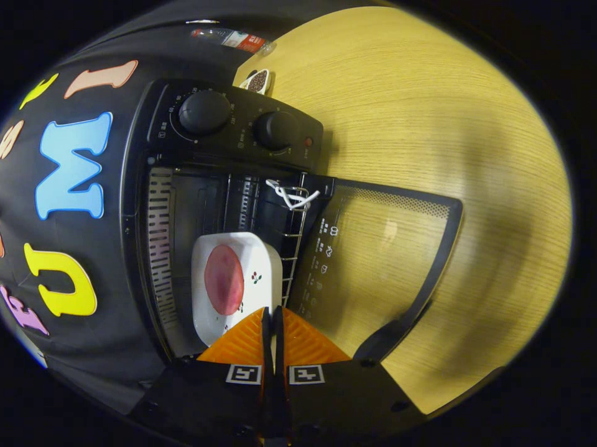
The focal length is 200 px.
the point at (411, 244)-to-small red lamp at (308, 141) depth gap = 0.03 m
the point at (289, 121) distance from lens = 0.15 m
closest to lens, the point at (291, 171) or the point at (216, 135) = the point at (216, 135)
